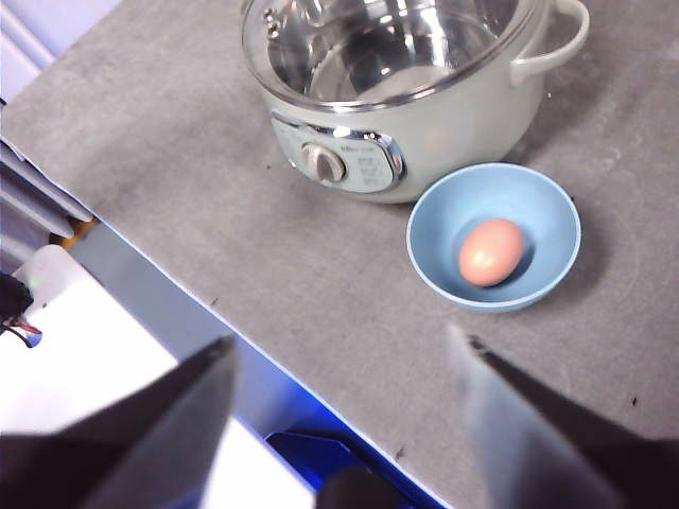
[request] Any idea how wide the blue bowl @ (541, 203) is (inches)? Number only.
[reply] 5
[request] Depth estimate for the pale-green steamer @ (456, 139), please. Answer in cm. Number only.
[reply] 36
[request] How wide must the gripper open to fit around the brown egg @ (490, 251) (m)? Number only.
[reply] 0.06
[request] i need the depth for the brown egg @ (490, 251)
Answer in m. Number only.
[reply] 0.36
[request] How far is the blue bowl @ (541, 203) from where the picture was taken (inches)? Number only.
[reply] 14
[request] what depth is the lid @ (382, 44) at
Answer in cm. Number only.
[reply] 50
